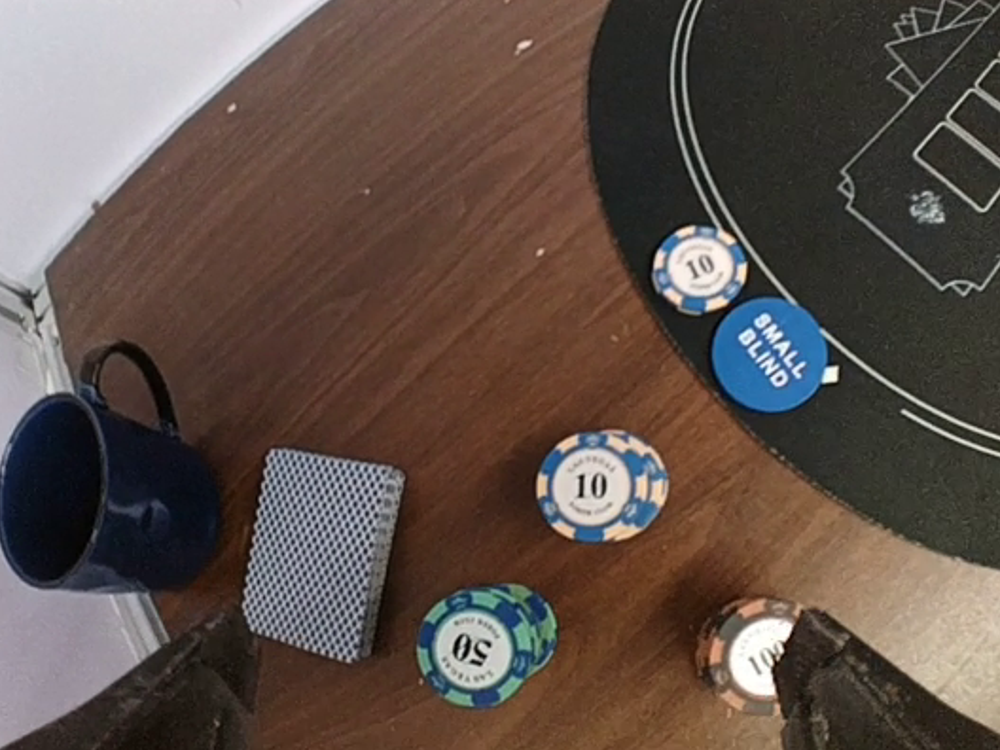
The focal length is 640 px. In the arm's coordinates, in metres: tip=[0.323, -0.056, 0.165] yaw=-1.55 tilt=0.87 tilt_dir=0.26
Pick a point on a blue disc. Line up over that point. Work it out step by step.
Blue disc: pixel (767, 345)
Going straight down, the gripper lands at: (624, 616)
Gap right in the image ≈ 0.065 m
Gap up in the image ≈ 0.103 m
Image right, in the arm's axes = (cos(yaw), sin(yaw)) = (cos(-1.55), sin(-1.55)) = (0.021, -1.000)
Image up, in the arm's axes = (-sin(yaw), cos(yaw)) = (1.000, 0.021)
Move = gap right * image right + gap up * image up = 0.065 * (0.021, -1.000) + 0.103 * (1.000, 0.021) = (0.104, -0.063) m
Target = tip + move = (0.323, -0.056) + (0.104, -0.063) = (0.427, -0.119) m
Length of the move = sqrt(0.104^2 + (-0.063)^2) = 0.122 m
Lined up before moving (within 0.02 m)? 0.122 >= 0.02, so no
